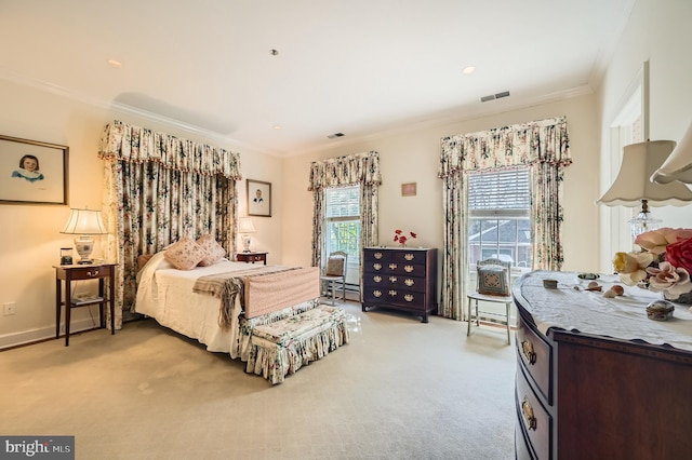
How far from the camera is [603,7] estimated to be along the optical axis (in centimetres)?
212

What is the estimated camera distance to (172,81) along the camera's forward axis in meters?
3.19

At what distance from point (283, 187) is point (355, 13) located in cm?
422

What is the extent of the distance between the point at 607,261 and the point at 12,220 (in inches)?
242

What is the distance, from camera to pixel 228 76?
308cm

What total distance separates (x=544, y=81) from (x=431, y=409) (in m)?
3.49

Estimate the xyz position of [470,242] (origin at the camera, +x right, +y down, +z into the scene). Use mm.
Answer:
(1769, 176, 4105)

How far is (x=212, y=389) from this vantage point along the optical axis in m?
2.30

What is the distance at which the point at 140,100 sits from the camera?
12.0ft

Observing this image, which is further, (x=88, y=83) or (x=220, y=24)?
(x=88, y=83)

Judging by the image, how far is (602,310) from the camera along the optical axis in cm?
101

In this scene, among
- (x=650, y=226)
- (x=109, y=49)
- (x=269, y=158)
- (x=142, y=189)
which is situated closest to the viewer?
(x=650, y=226)

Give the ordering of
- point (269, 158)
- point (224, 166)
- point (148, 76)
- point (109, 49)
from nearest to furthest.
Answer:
point (109, 49) < point (148, 76) < point (224, 166) < point (269, 158)

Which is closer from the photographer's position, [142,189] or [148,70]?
[148,70]

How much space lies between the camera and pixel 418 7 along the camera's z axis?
2.13m

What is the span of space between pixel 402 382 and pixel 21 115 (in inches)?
187

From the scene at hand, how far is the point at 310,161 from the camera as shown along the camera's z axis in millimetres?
5750

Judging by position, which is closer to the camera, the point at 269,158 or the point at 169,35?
the point at 169,35

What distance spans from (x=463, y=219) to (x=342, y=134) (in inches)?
95.9

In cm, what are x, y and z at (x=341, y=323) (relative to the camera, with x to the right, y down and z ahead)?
(-5, 102, 315)

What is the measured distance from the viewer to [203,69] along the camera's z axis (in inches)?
117

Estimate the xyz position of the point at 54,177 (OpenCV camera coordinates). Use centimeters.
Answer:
(-333, -60, 331)

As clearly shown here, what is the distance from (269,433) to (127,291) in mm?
3243
